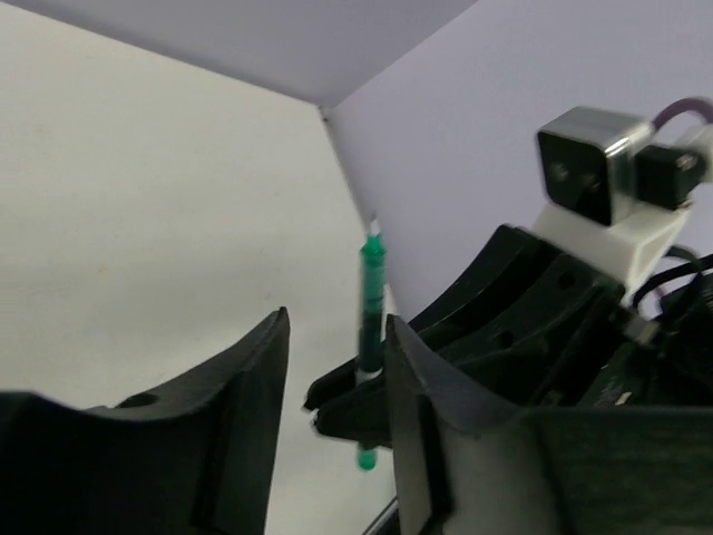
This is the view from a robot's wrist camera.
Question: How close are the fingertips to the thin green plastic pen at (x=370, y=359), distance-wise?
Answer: 3 centimeters

